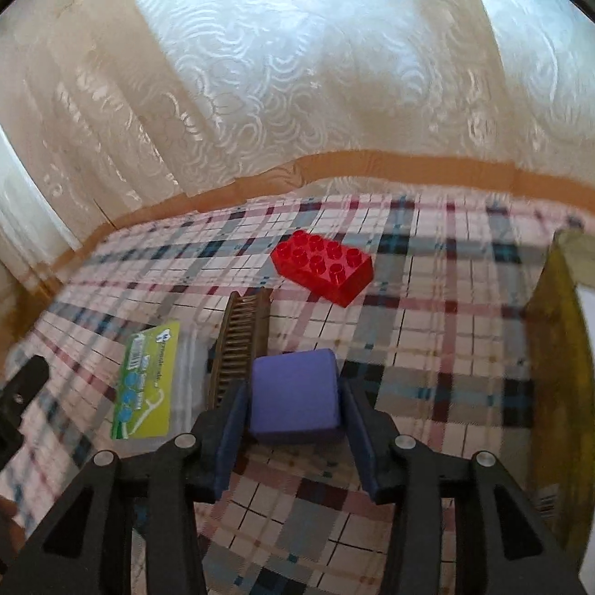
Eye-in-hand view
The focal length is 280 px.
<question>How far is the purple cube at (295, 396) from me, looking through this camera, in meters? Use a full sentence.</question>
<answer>The purple cube at (295, 396) appears at a camera distance of 0.112 m.</answer>
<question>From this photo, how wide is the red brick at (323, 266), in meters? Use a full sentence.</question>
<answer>From the image, the width of the red brick at (323, 266) is estimated at 0.036 m.</answer>
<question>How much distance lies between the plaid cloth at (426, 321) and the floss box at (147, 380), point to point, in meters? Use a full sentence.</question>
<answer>The actual distance between the plaid cloth at (426, 321) and the floss box at (147, 380) is close to 0.153 m.</answer>
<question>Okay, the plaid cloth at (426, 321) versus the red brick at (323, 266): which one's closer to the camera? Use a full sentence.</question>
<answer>Depth-wise, of the plaid cloth at (426, 321) and the red brick at (323, 266), the nearer is the plaid cloth.</answer>
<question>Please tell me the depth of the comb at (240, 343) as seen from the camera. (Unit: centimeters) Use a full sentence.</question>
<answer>Looking through the camera, the comb at (240, 343) is about 15.9 cm away.</answer>
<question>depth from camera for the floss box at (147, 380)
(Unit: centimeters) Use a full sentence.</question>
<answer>Along the camera's viewing axis, the floss box at (147, 380) is 13.3 cm out.</answer>
